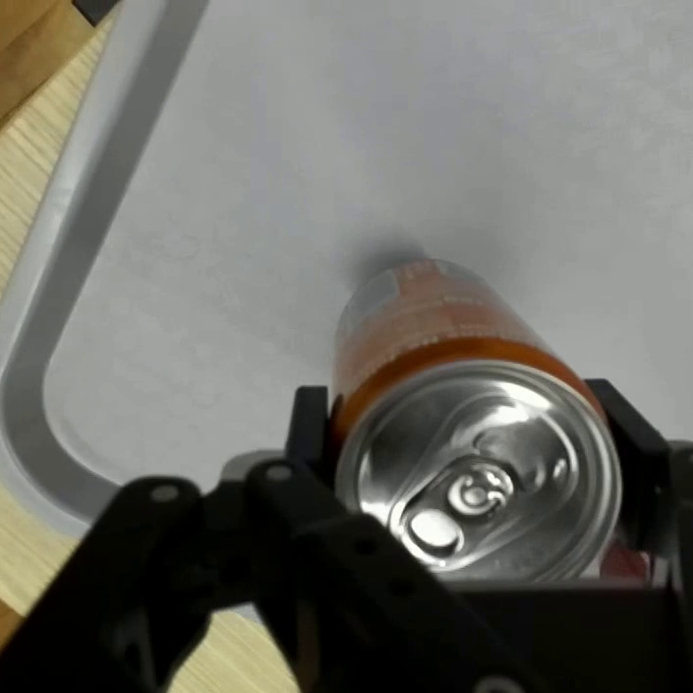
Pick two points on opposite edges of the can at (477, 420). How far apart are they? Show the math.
Real size ~ 5.2 cm
Endpoints: (332, 420), (604, 420)
Apparent size = 604 - 332 = 272 px
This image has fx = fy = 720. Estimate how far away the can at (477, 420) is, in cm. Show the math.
Depth = focal length * real size / apparent size = 720 * 5.2 / 272 = 13.8 cm
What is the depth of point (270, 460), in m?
0.128
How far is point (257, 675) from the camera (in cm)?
32.3
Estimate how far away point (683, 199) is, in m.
0.241
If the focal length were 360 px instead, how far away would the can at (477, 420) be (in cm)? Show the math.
Depth = focal length * real size / apparent size = 360 * 5.2 / 272 = 6.9 cm
